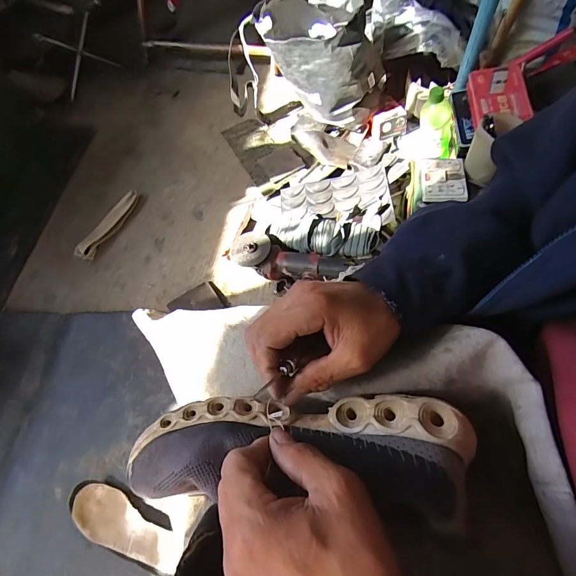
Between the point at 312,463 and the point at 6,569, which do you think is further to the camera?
the point at 6,569

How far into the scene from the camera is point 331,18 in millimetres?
761

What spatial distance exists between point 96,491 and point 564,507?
69.9cm

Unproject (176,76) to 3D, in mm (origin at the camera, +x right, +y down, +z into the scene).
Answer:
(-316, -599, 1066)

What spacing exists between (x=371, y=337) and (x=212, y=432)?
0.138m

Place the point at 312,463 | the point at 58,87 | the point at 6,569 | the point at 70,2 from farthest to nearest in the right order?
the point at 58,87
the point at 70,2
the point at 6,569
the point at 312,463

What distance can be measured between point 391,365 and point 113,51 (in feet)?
3.680

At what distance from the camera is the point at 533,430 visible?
0.278 metres

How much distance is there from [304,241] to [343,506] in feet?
2.139

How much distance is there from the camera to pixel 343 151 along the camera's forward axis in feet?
3.052

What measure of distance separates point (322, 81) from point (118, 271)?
0.628 meters

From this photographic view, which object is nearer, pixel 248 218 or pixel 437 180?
pixel 437 180

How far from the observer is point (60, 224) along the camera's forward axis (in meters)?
0.899

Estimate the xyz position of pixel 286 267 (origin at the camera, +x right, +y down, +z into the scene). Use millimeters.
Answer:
(-3, -44, 816)

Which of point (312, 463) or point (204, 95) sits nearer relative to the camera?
point (312, 463)

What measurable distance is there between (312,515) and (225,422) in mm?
109

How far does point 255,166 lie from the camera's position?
0.986 m

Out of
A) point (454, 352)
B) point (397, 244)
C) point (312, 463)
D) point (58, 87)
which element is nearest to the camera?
point (312, 463)

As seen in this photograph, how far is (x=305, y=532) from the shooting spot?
0.194 metres

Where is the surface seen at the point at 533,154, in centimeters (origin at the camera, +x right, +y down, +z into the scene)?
(19.3, -10.5, 29.5)

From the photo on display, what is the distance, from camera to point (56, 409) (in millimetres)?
739

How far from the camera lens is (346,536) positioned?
195mm

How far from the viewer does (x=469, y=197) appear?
0.690m
